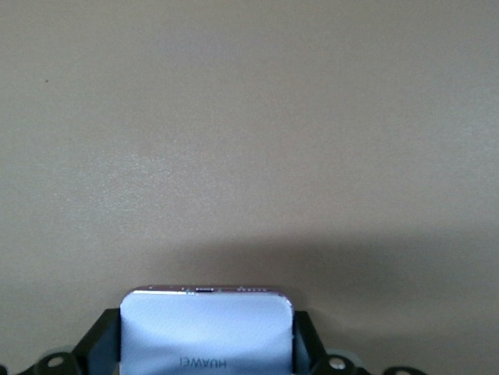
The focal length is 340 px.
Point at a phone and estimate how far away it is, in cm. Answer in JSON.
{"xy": [201, 346], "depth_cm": 13.8}
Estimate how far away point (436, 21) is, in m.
0.160
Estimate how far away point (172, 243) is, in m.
0.161
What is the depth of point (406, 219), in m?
0.156
